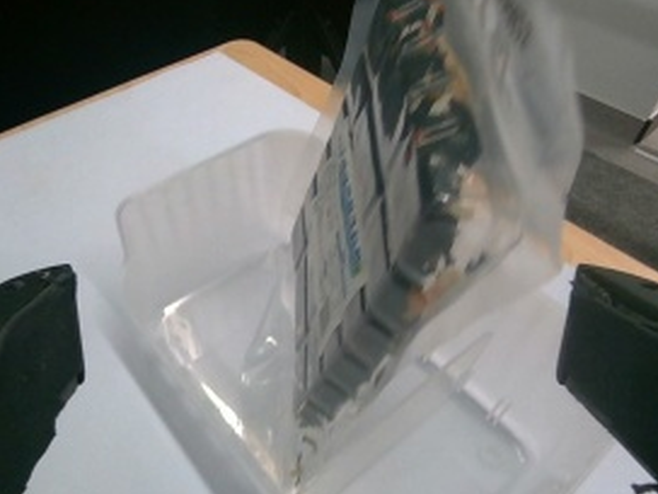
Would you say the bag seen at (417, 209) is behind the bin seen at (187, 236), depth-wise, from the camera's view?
no
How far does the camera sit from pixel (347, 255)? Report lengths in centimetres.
21
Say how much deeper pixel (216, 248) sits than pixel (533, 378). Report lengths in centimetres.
7
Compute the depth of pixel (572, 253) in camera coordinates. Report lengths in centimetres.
42
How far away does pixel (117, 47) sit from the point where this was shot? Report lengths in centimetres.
122
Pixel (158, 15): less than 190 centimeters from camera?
yes
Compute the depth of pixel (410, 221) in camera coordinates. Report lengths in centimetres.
16
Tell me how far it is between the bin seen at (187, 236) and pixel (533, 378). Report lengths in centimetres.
21
